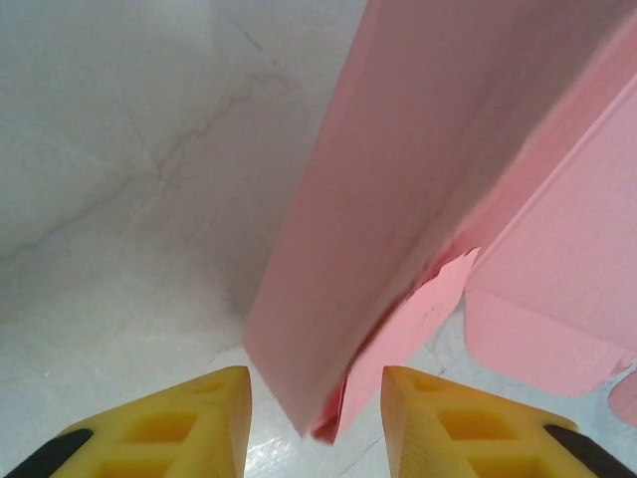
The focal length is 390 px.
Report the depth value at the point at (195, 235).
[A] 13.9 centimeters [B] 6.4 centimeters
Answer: A
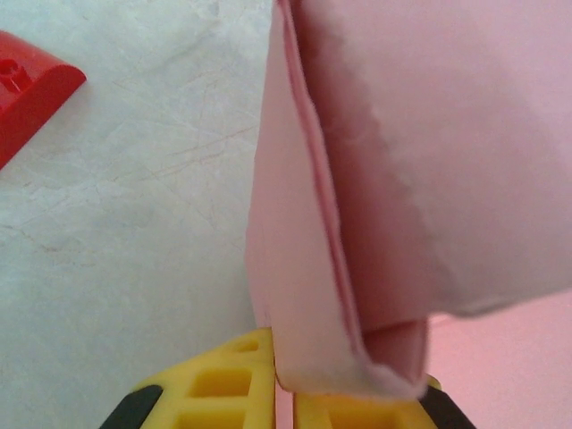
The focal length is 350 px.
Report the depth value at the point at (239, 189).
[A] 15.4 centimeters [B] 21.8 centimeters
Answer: A
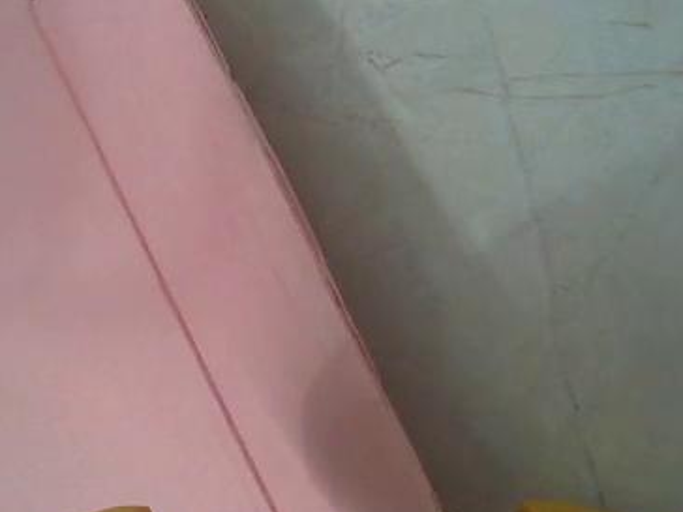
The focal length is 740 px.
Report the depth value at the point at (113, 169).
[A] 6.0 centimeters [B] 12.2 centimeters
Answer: B
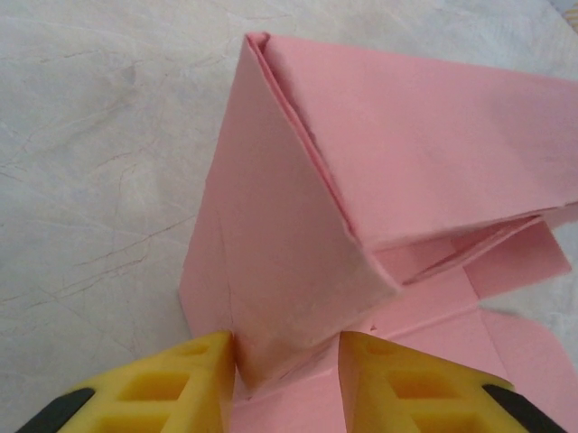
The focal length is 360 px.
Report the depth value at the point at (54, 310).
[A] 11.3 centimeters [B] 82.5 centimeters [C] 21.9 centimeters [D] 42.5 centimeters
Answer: A
